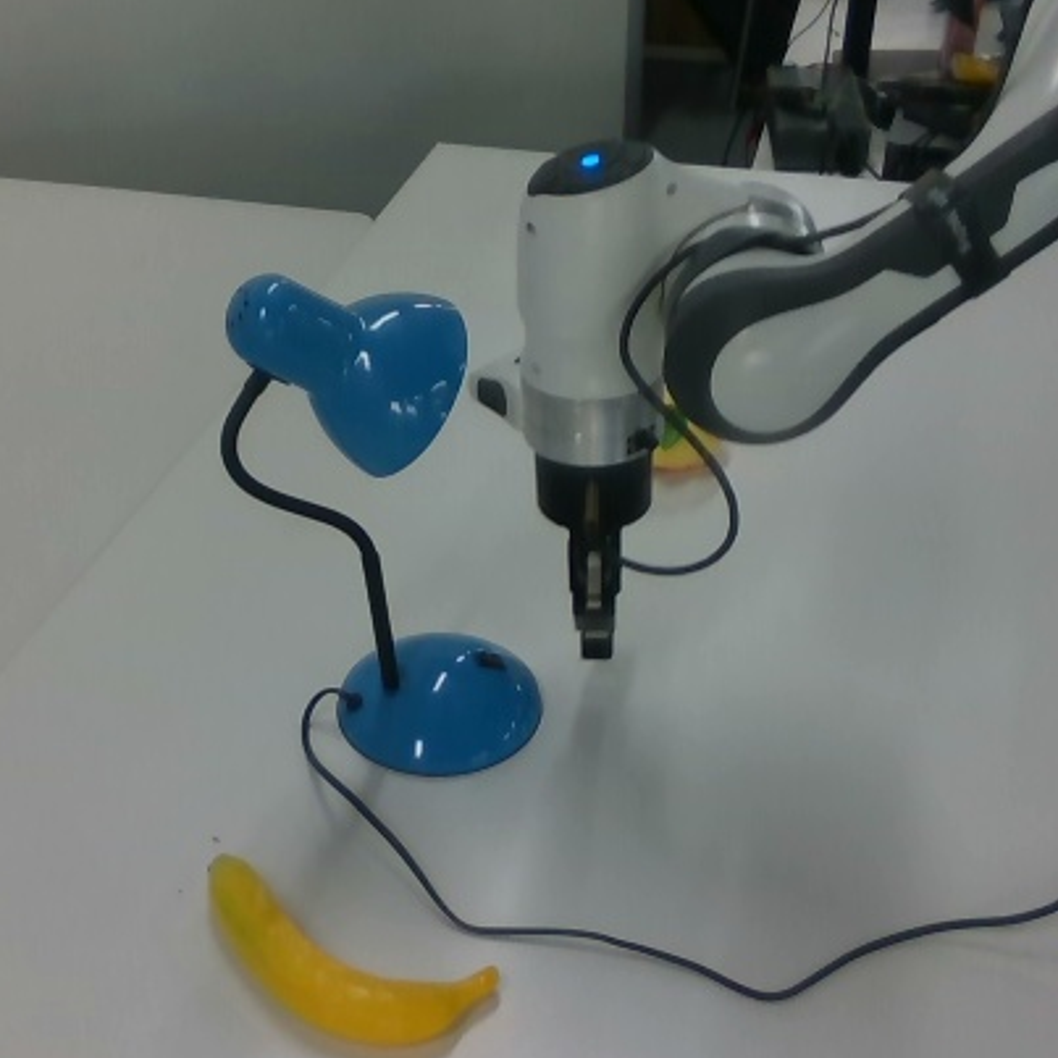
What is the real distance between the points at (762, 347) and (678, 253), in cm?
10.9
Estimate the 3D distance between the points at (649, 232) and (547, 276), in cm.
6.1
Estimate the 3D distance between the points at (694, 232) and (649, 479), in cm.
16.7
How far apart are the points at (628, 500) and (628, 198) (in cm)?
19.8
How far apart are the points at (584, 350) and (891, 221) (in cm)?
18.7
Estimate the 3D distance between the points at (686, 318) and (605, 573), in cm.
22.1
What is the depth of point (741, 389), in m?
0.820
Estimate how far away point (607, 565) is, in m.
1.001
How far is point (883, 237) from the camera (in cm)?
79.6
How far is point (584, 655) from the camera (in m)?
1.092
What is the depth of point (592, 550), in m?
0.999
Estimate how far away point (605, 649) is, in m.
1.078
